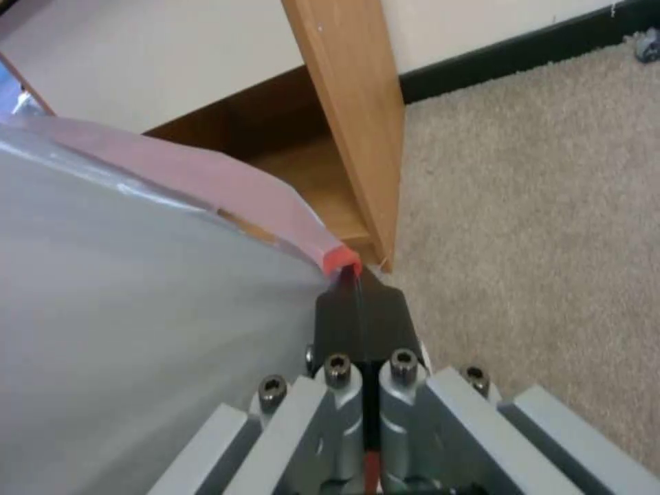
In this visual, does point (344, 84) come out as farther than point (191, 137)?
No

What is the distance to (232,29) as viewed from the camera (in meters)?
0.34

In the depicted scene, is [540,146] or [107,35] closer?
[107,35]

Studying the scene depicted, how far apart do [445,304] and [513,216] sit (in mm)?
142

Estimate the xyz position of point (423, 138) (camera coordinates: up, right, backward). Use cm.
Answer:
(15.7, 17.5, -62.8)

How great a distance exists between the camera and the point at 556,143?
509mm

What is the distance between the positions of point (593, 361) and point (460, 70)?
0.45 metres

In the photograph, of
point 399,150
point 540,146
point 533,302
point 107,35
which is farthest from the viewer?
point 399,150

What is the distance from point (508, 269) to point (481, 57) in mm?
340

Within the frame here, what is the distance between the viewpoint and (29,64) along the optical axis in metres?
0.40

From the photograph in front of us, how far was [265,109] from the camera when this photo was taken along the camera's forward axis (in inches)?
30.17

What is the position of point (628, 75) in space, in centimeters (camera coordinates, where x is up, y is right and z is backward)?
(20.2, 46.0, -51.1)

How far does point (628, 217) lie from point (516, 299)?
0.16m

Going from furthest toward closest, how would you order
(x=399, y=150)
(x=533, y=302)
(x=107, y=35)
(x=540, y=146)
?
(x=399, y=150)
(x=540, y=146)
(x=533, y=302)
(x=107, y=35)

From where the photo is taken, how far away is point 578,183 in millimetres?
466

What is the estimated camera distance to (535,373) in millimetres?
381

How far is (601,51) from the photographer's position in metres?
0.56

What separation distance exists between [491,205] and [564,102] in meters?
0.19

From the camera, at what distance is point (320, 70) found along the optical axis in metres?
0.35

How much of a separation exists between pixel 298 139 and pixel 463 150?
31.2 centimetres

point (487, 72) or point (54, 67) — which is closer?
point (54, 67)

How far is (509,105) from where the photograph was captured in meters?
0.58

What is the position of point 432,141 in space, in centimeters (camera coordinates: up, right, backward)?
(14.9, 18.7, -61.6)
